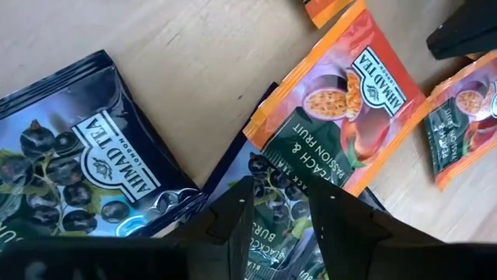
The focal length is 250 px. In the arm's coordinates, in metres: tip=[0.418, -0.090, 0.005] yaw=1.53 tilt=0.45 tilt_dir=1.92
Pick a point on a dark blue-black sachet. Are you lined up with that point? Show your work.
Dark blue-black sachet: pixel (267, 194)
Spot straight below the gripper: (274, 187)
Error right in the image ≈ -0.003 m
Error up in the image ≈ -0.003 m
Image right, in the arm's axes = (cos(yaw), sin(yaw)) = (cos(1.53), sin(1.53)) = (0.041, 0.999)
Image up, in the arm's axes = (-sin(yaw), cos(yaw)) = (-0.999, 0.041)
Move = error right × image right + error up × image up = -0.003 × (0.041, 0.999) + (-0.003) × (-0.999, 0.041) = (0.003, -0.003) m
Goal = tip + move = (0.418, -0.090) + (0.003, -0.003) = (0.421, -0.093) m
Distance to move = √(0.003² + (-0.003)²) = 0.004 m
Lined up (within 0.02 m)? 0.004 < 0.02, so yes
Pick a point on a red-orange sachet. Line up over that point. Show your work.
Red-orange sachet: pixel (341, 117)
Spot straight below the gripper: (274, 187)
Error right in the image ≈ 0.031 m
Error up in the image ≈ 0.030 m
Image right, in the arm's axes = (cos(yaw), sin(yaw)) = (cos(1.53), sin(1.53)) = (0.041, 0.999)
Image up, in the arm's axes = (-sin(yaw), cos(yaw)) = (-0.999, 0.041)
Move = error right × image right + error up × image up = 0.031 × (0.041, 0.999) + 0.030 × (-0.999, 0.041) = (-0.029, 0.032) m
Goal = tip + move = (0.418, -0.090) + (-0.029, 0.032) = (0.389, -0.058) m
Distance to move = √((-0.029)² + 0.032²) = 0.043 m
Lined up before moving (within 0.02 m)? 0.043 ≥ 0.02, so no
